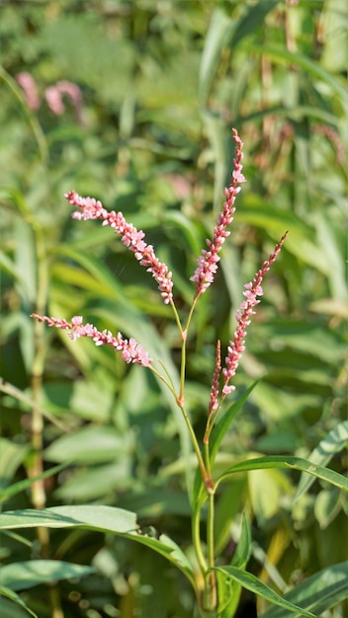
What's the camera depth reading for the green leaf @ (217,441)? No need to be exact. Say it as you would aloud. Four hundred forty-one millimetres.
